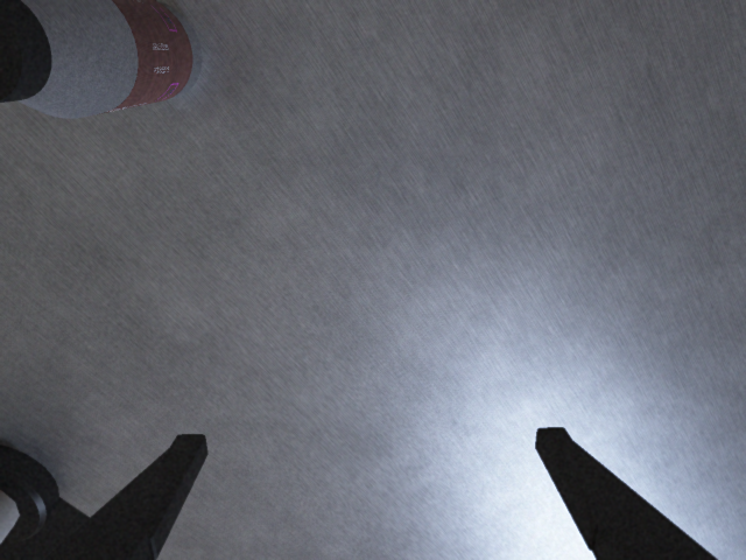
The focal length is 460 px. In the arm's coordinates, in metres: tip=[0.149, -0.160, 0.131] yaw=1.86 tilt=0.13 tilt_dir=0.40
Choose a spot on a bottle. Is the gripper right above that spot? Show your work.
Bottle: at (94, 55)
Going straight down, the gripper lands at: (364, 246)
Error right in the image: about -0.085 m
Error up in the image: about 0.106 m
Image right, in the arm's axes = (cos(yaw), sin(yaw)) = (cos(1.86), sin(1.86)) = (-0.285, 0.958)
Image up, in the arm's axes = (-sin(yaw), cos(yaw)) = (-0.958, -0.285)
Move = error right * image right + error up * image up = -0.085 * (-0.285, 0.958) + 0.106 * (-0.958, -0.285) = (-0.077, -0.112) m
Goal = tip + move = (0.149, -0.160) + (-0.077, -0.112) = (0.072, -0.272) m
Distance to move = sqrt((-0.077)^2 + (-0.112)^2) = 0.136 m
Lined up (within 0.02 m)? 0.136 >= 0.02, so no
